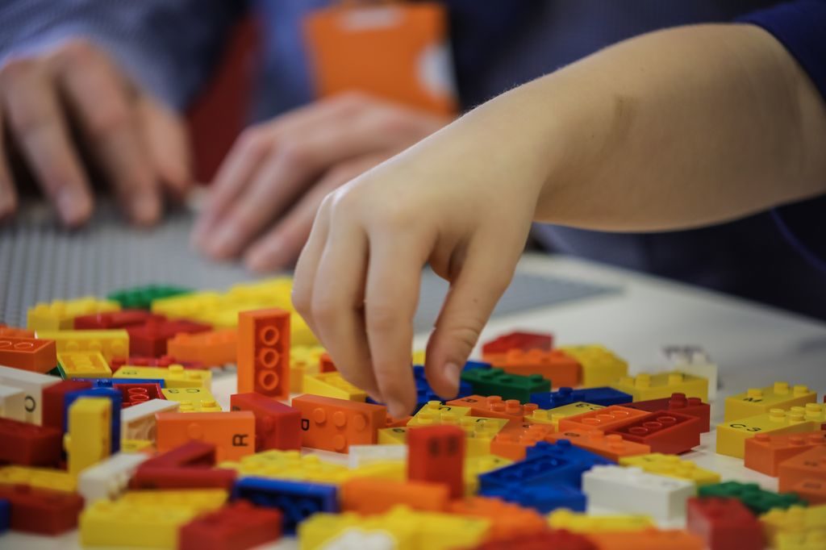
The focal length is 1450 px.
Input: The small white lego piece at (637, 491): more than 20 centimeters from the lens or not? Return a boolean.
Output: True
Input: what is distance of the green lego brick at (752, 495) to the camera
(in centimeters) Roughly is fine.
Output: The range from the camera to the green lego brick at (752, 495) is 40 centimeters.
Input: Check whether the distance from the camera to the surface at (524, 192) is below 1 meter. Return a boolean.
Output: True
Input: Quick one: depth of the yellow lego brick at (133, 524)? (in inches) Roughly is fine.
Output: In this image, the depth of the yellow lego brick at (133, 524) is roughly 15 inches.
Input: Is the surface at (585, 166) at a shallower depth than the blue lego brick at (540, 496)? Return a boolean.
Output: False
